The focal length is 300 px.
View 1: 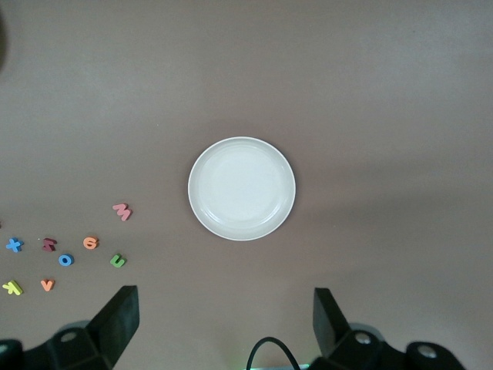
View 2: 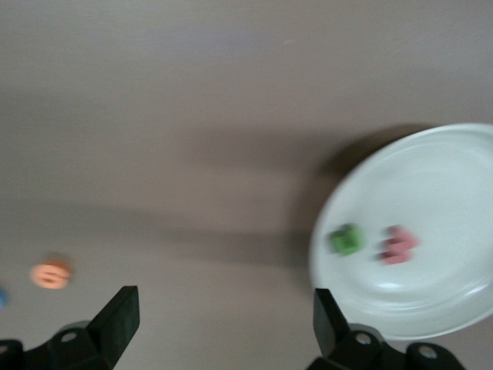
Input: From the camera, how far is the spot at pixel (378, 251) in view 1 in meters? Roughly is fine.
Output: around 0.61 meters
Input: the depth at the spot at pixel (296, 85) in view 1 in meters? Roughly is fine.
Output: around 0.53 meters
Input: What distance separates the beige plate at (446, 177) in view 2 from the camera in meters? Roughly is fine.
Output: around 0.24 meters
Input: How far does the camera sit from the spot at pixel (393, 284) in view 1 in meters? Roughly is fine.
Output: around 0.63 meters
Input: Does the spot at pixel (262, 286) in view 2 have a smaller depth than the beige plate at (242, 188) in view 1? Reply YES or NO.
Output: YES
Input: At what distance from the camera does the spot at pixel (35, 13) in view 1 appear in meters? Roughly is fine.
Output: around 0.51 meters
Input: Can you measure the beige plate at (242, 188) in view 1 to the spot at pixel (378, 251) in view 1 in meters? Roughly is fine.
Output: around 0.31 meters
